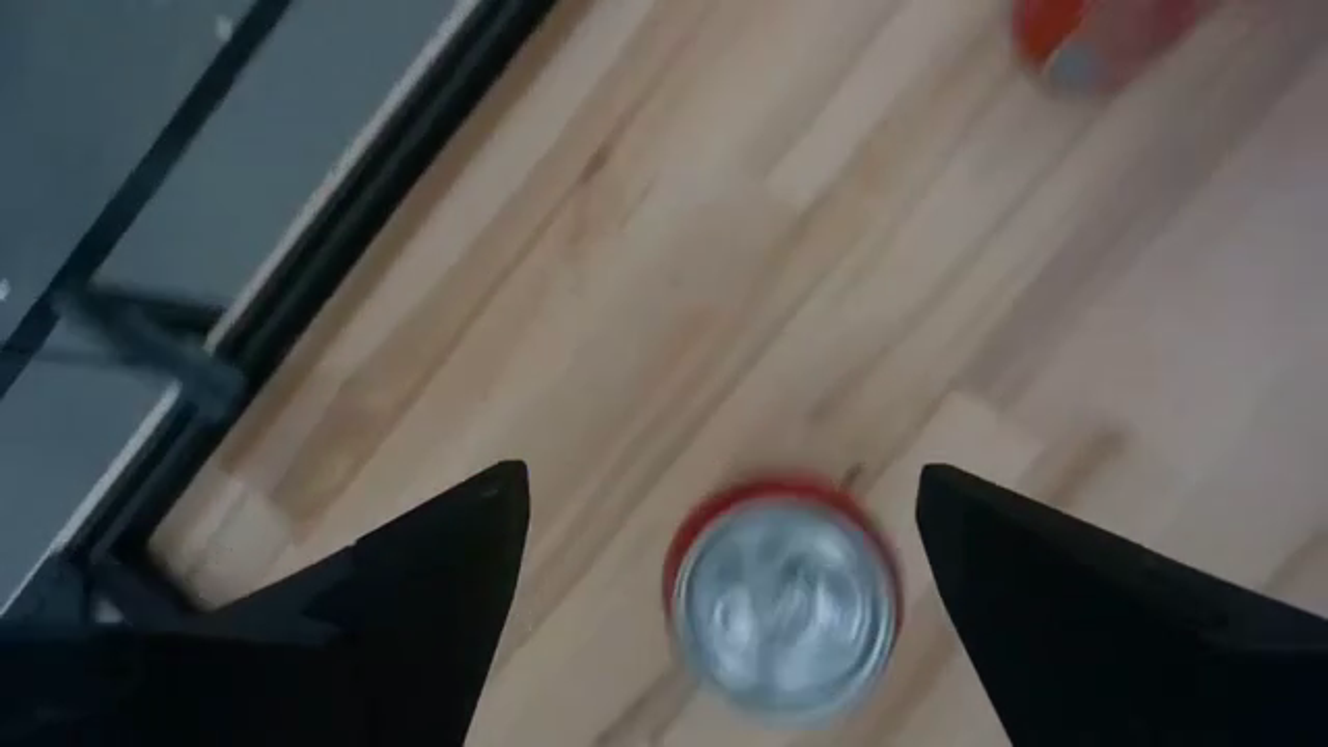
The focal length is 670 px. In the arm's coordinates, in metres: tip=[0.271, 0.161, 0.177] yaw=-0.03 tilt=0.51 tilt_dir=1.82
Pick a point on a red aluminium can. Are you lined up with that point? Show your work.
Red aluminium can: at (781, 582)
Where the gripper would land: (747, 488)
Error right in the image ≈ 0.009 m
Error up in the image ≈ -0.023 m
Image right, in the arm's axes = (cos(yaw), sin(yaw)) = (cos(-0.03), sin(-0.03)) = (1.000, -0.030)
Image up, in the arm's axes = (-sin(yaw), cos(yaw)) = (0.030, 1.000)
Move = error right × image right + error up × image up = 0.009 × (1.000, -0.030) + (-0.023) × (0.030, 1.000) = (0.008, -0.023) m
Goal = tip + move = (0.271, 0.161) + (0.008, -0.023) = (0.279, 0.138) m
Distance to move = √(0.008² + (-0.023)²) = 0.024 m
Lined up (within 0.02 m)? 0.024 ≥ 0.02, so no
